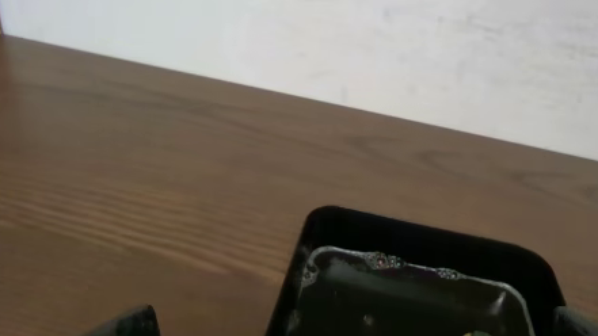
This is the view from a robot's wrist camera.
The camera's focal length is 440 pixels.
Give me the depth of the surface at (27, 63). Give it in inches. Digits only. 23.7
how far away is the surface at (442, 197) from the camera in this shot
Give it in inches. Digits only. 17.5
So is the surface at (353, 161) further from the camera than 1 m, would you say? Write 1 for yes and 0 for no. 0
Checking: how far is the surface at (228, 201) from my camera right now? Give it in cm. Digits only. 40.2
